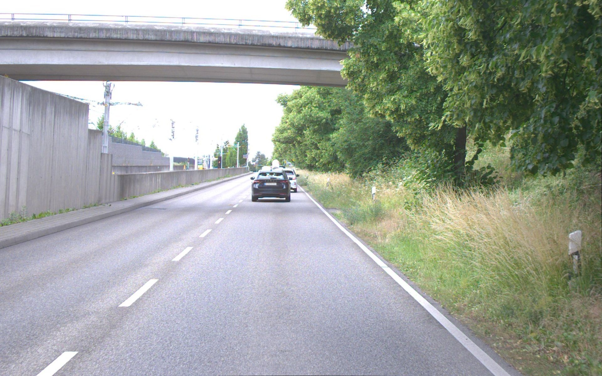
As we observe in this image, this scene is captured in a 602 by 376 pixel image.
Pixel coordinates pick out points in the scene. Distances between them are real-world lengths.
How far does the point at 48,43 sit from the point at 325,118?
3054 cm

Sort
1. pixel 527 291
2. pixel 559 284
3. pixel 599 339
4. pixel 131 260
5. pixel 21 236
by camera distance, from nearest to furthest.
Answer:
pixel 599 339
pixel 559 284
pixel 527 291
pixel 131 260
pixel 21 236

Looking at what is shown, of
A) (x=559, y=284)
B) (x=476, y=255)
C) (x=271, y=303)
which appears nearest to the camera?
(x=559, y=284)

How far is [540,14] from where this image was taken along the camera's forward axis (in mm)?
8311

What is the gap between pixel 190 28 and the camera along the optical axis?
37.6 meters

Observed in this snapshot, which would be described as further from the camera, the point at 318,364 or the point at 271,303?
the point at 271,303

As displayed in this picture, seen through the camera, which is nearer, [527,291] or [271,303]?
[527,291]

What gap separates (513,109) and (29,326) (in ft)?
18.0

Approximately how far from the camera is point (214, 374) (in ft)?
26.6

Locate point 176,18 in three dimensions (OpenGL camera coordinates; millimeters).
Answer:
(-4371, 5883, -38228)

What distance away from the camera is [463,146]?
24.3m

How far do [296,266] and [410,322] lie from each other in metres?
6.27

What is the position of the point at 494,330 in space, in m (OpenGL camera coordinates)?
(1.87, -1.38, -10.23)

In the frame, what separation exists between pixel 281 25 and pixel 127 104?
1205 inches

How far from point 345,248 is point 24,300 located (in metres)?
9.72

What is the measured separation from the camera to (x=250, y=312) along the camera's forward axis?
1165cm

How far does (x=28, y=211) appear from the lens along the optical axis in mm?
25716

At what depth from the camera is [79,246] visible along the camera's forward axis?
20915mm

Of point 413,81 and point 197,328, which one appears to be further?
point 413,81

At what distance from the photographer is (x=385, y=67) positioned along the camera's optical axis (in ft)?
77.3

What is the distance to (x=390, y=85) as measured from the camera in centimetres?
2290

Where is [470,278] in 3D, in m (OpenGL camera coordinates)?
(2.22, -1.21, -13.91)

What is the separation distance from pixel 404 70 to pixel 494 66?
38.9 ft
